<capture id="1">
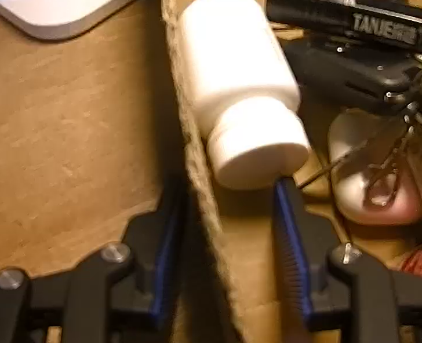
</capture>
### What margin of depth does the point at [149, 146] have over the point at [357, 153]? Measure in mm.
~25 mm

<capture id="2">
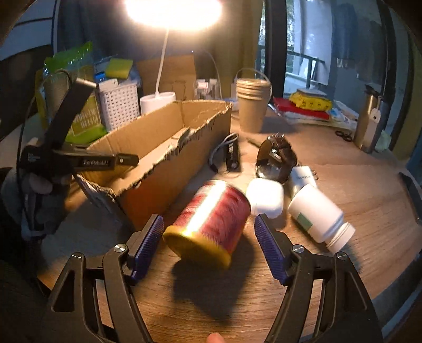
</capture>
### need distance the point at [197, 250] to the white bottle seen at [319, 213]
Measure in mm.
~117 mm

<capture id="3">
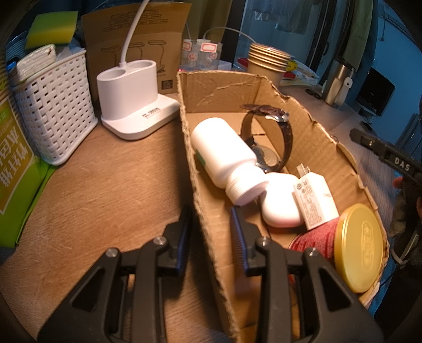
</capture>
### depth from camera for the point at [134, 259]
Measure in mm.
~67 mm

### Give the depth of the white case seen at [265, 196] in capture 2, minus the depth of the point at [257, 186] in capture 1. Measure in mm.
30 mm

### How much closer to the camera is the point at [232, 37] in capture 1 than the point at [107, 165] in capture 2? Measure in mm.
37 mm

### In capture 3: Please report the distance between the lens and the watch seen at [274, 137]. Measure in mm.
~194 mm

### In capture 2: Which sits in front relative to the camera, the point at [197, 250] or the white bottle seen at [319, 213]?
The point at [197, 250]

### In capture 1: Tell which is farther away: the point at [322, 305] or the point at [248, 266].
The point at [248, 266]

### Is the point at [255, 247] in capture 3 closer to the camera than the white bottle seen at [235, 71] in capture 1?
Yes

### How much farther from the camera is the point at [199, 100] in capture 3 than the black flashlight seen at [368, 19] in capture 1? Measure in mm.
90 mm

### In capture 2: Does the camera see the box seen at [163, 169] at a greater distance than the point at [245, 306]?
Yes

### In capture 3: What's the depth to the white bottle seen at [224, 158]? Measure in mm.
~119 mm

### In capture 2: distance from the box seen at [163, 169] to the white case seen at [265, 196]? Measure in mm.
~105 mm

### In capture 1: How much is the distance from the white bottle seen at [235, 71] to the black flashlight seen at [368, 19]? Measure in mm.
~56 mm

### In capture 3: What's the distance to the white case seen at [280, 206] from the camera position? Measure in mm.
~118 mm

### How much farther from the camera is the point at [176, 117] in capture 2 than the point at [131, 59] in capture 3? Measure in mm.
145 mm

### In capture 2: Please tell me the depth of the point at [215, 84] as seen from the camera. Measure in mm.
~338 mm

